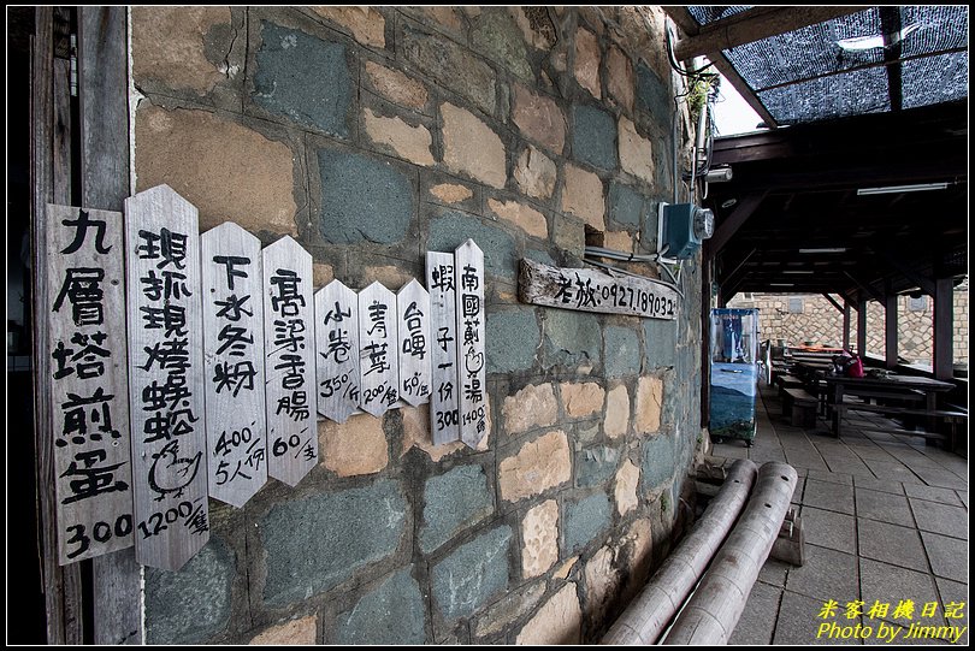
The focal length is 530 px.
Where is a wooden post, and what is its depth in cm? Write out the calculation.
Location: (107, 194)
Edge pixels: (102, 11), (117, 641)
Span in the image = √((117 - 102)² + (641 - 11)²) = 630 px
True span ≈ 114.8 cm
Depth = focal length · true span / span in the image = 530 · 114.8 / 630 = 96.6 cm
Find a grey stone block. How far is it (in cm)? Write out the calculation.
Location: (329, 538)
Edge pixels: (267, 572), (405, 498)
Span in the image = √((405 - 267)² + (572 - 498)²) = 157 px
True span ≈ 36.2 cm
Depth = focal length · true span / span in the image = 530 · 36.2 / 157 = 122.2 cm
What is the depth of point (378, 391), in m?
1.29
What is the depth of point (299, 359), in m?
1.15
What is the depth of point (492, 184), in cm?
160.9
